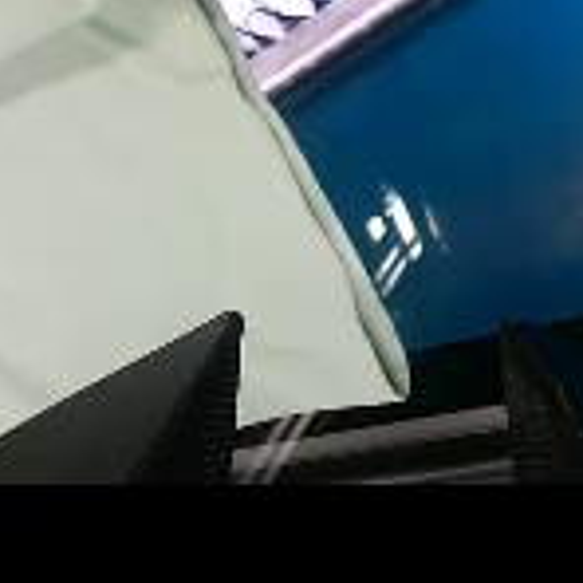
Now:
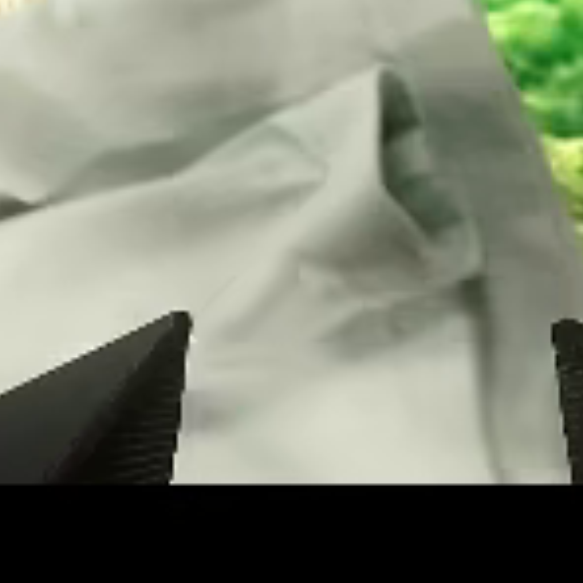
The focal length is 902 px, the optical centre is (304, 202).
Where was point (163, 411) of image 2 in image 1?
on the gripper
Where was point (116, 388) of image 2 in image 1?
on the gripper
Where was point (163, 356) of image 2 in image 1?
on the gripper
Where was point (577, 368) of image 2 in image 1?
on the gripper
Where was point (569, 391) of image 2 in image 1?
on the gripper
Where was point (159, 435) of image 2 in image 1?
on the gripper
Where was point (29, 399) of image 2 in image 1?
on the gripper
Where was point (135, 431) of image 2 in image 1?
on the gripper
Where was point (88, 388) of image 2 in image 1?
on the gripper
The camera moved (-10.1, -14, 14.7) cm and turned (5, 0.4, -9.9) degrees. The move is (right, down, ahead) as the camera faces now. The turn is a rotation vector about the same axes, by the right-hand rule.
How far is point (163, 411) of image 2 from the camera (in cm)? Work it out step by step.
Match in image 1: it moves with the camera, so can't triangulate
Estimated depth ≈ 15.3 cm
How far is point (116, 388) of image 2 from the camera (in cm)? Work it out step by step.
Match in image 1: it moves with the camera, so can't triangulate
Estimated depth ≈ 13.0 cm
